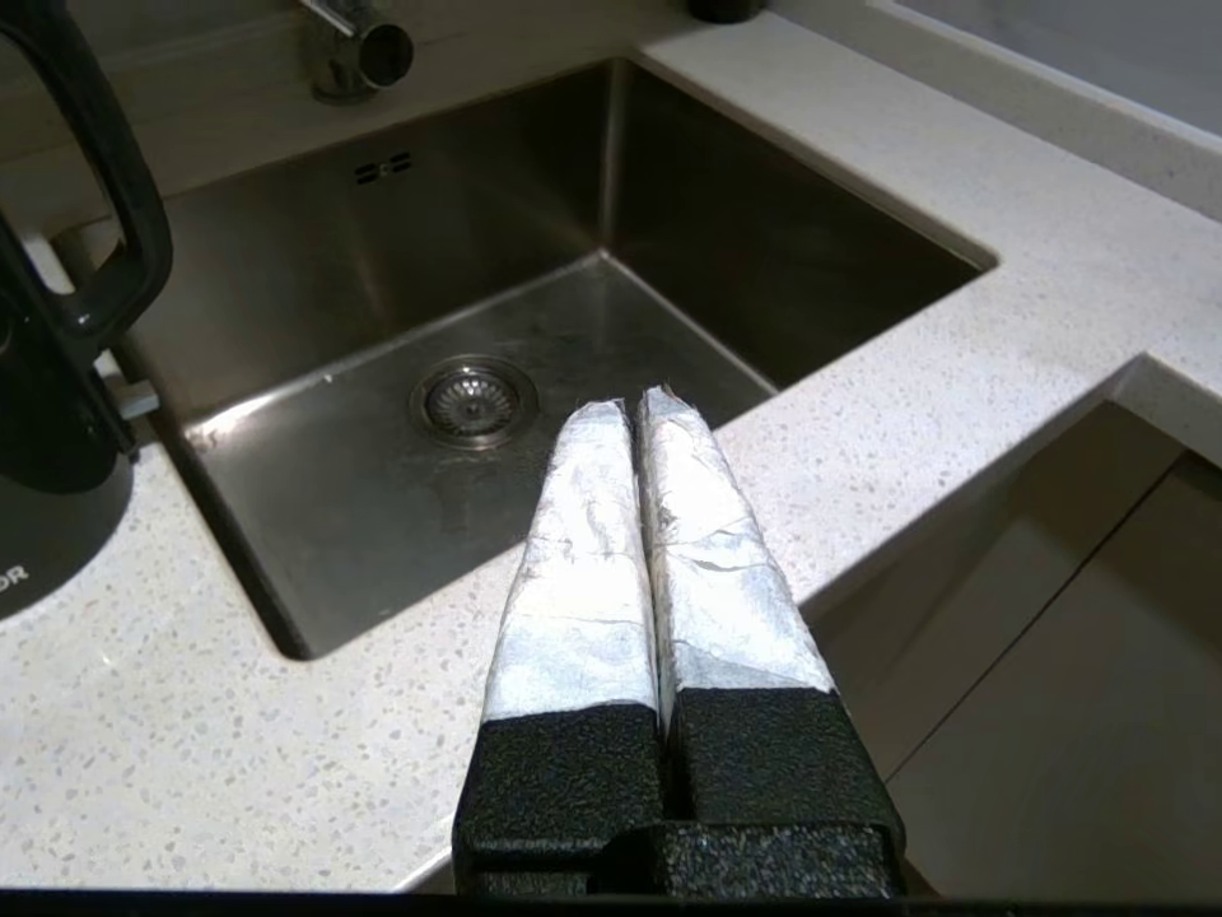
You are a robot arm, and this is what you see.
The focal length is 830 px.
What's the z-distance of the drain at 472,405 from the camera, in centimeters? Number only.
74.4
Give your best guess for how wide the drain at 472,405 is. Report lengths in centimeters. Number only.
11.3
